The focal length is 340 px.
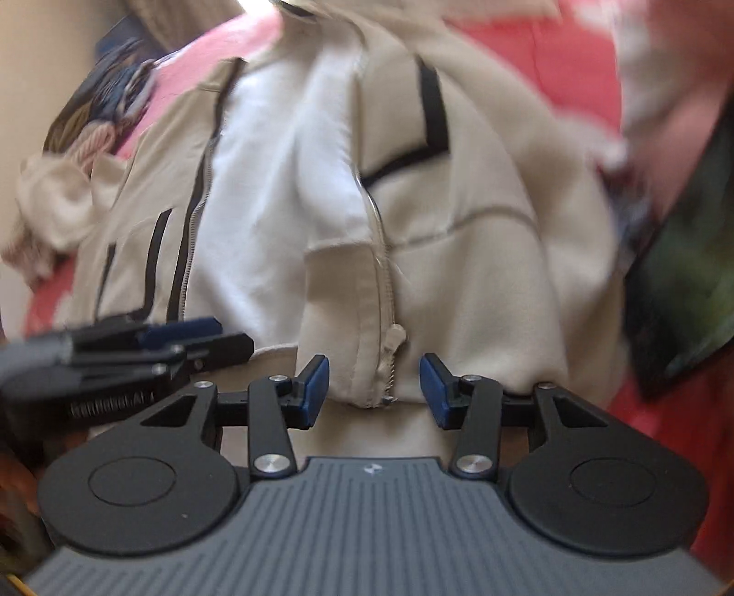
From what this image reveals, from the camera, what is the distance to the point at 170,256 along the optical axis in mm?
261

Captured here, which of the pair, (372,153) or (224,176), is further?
(224,176)

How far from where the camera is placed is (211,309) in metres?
0.213

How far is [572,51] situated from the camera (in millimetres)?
244

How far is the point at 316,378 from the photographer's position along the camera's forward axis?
0.110m

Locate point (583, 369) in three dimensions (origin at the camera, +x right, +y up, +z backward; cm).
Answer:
(10.4, -3.7, -14.3)

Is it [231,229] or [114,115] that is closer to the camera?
[231,229]

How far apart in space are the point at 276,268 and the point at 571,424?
186 millimetres

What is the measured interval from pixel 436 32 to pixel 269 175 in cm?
21.1

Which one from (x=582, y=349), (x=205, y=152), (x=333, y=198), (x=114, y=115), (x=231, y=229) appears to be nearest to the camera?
(x=582, y=349)

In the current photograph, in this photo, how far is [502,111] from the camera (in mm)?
184

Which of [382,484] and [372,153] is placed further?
[372,153]

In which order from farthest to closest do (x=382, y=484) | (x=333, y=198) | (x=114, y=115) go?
(x=114, y=115)
(x=333, y=198)
(x=382, y=484)

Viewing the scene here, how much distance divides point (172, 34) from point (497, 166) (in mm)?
1943

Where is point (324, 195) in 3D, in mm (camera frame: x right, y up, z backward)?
(-29, 59, -195)

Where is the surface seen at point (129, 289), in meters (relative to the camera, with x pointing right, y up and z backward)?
(-0.235, 0.004, -0.267)

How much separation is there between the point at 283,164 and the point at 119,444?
228 millimetres

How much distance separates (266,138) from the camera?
287 mm

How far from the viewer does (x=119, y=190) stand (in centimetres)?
38.7

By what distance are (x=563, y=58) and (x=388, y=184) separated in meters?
0.258

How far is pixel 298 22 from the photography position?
0.352 metres

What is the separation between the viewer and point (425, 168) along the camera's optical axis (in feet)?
0.565

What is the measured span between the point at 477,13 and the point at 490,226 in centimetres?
35.8
